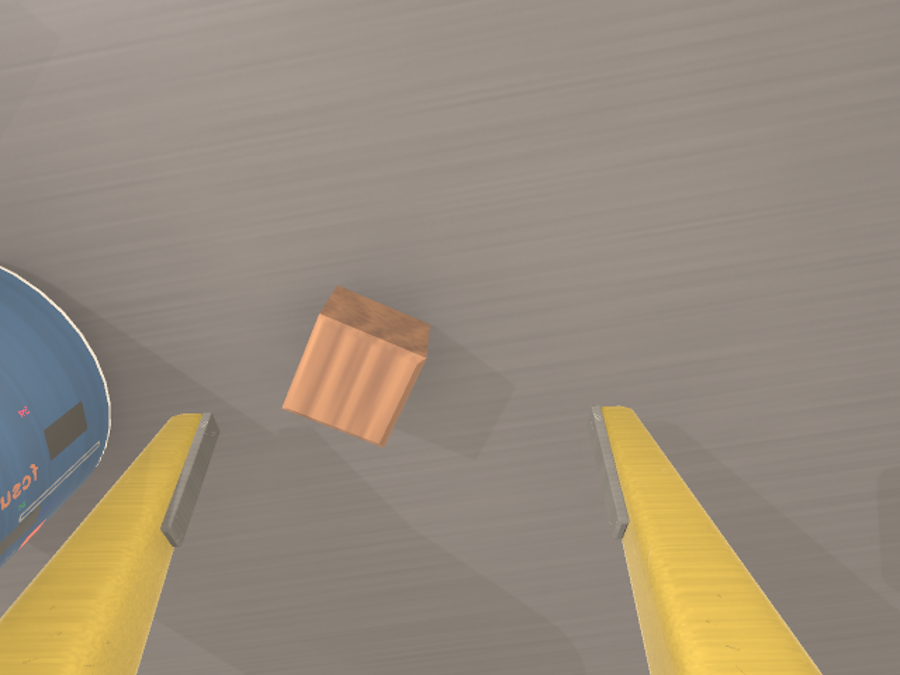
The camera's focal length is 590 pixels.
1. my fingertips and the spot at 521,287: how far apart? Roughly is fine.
4 cm
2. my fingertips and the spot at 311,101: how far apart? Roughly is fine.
6 cm
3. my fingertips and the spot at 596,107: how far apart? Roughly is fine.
7 cm
